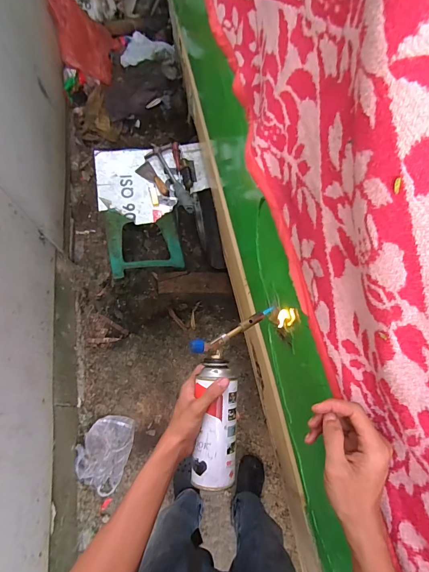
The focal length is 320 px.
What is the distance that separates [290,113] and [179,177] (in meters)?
0.71

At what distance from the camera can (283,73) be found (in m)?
0.40

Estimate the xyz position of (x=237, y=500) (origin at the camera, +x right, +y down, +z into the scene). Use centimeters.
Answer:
(8.1, 77.1, 110.6)

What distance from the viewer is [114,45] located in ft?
5.17

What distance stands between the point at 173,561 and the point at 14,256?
2.833 feet

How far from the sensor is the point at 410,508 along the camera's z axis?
1.021 feet

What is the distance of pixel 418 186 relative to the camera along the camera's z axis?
24.6 cm

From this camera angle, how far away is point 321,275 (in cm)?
40.1

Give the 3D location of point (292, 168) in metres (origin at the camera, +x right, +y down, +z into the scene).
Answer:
(0.102, -0.151, 0.430)

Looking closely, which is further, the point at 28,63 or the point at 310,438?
the point at 28,63

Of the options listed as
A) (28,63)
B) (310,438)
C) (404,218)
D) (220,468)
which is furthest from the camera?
(28,63)

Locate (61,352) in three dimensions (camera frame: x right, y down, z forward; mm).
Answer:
(-559, 246, 1176)

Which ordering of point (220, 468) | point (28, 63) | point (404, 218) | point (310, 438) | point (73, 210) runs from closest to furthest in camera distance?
point (404, 218) < point (310, 438) < point (220, 468) < point (28, 63) < point (73, 210)

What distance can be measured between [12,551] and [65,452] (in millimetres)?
341

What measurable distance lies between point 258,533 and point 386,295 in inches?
31.13

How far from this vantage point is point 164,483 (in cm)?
42.0

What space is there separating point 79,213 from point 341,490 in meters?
1.52

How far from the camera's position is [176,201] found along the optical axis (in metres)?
1.06

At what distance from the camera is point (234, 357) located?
138.8 centimetres

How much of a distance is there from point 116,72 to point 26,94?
589 millimetres

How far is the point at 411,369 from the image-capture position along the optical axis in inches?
11.23

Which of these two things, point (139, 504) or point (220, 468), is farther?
point (220, 468)

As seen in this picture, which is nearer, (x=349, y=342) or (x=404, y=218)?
(x=404, y=218)
